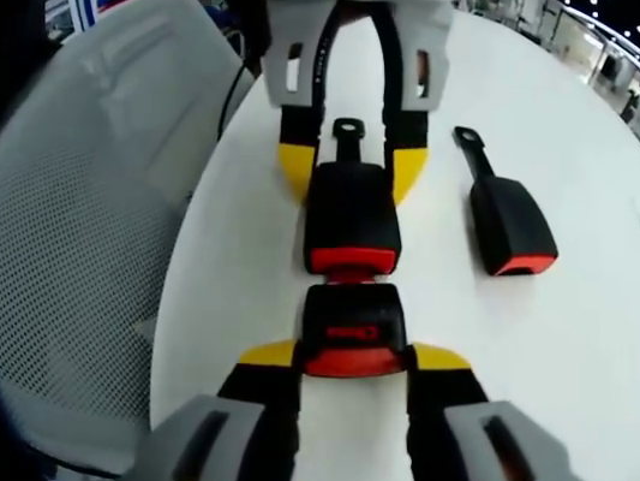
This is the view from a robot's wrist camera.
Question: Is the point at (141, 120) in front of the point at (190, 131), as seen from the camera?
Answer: Yes

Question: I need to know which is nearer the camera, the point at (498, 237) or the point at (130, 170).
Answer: It looks like the point at (498, 237) is nearer.

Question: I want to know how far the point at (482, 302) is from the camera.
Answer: About 0.130 m.

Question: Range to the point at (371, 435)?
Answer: 0.102 m from the camera.

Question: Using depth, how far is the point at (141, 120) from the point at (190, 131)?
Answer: roughly 0.063 m

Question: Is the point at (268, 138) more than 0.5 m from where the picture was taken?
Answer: No

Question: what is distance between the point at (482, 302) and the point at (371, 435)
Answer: The distance is about 0.102 m.

